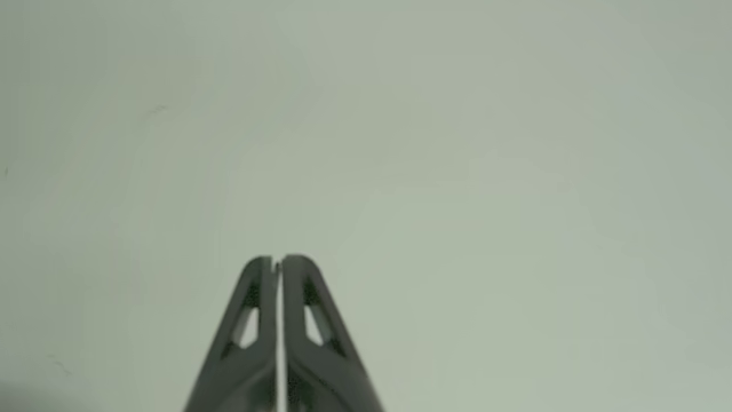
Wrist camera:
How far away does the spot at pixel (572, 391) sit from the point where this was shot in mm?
780 mm
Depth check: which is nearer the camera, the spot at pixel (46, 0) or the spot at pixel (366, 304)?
the spot at pixel (46, 0)
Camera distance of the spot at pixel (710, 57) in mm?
571 mm
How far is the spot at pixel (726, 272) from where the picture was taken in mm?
700 mm
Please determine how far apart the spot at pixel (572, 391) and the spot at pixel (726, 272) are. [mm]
229 mm
